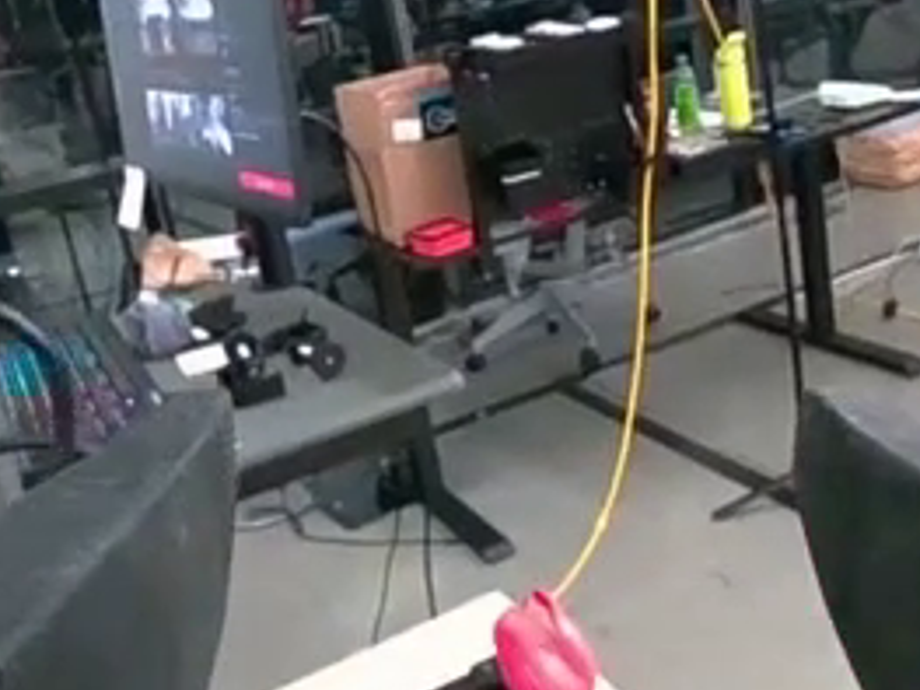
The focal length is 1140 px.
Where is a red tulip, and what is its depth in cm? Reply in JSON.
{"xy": [547, 663], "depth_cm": 44.2}
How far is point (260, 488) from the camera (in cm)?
110.9
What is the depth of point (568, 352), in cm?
382.5
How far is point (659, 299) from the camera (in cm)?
427.4
